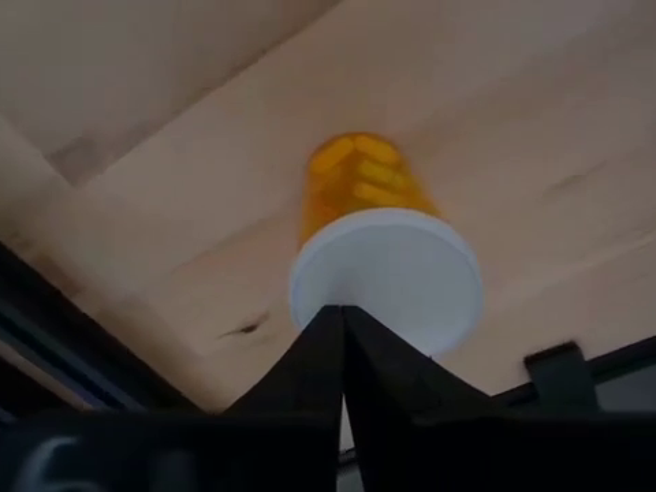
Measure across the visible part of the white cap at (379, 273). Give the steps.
True size ≈ 4.5 cm
Edge pixels: (297, 257), (483, 295)
Apparent size = √((483 - 297)² + (295 - 257)²) = 190 px
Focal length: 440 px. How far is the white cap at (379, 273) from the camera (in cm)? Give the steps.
Distance from the camera = focal length · true size / apparent size = 440 · 4.5 / 190 = 10.4 cm
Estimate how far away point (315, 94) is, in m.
0.136
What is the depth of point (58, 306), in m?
0.180
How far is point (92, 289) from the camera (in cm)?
17.4
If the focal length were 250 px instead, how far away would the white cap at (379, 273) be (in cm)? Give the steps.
Distance from the camera = focal length · true size / apparent size = 250 · 4.5 / 190 = 5.9 cm
